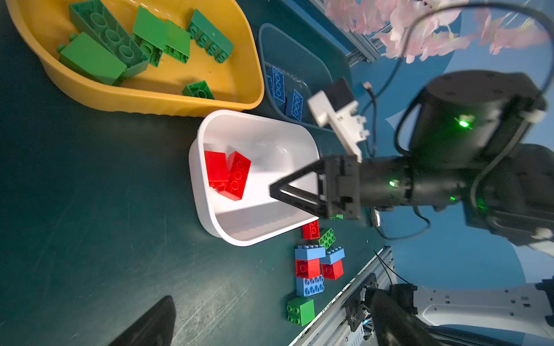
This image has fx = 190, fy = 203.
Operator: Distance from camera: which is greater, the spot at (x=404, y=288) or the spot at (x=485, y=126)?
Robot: the spot at (x=404, y=288)
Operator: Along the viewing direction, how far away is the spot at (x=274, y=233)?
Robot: roughly 27.4 centimeters
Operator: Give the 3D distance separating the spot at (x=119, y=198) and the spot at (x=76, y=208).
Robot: roughly 3.3 centimeters
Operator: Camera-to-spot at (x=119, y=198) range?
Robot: roughly 20.9 centimeters
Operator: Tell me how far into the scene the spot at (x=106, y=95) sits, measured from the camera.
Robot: roughly 17.3 centimeters
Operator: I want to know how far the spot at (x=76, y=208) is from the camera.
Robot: roughly 18.7 centimeters
